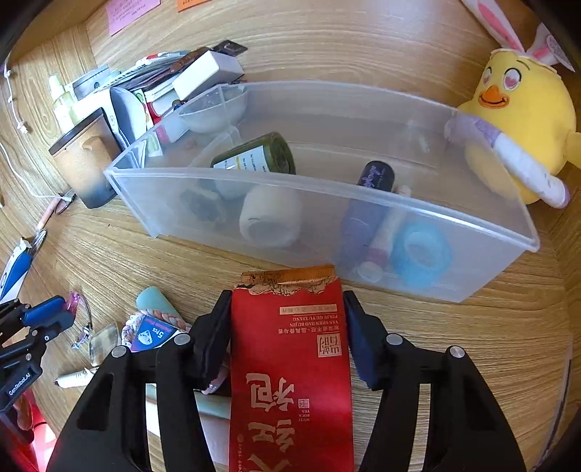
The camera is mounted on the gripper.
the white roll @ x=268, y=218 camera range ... 10.7 cm
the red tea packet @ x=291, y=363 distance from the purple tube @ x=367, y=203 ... 7.0 cm
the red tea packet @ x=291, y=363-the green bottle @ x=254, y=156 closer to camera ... The red tea packet
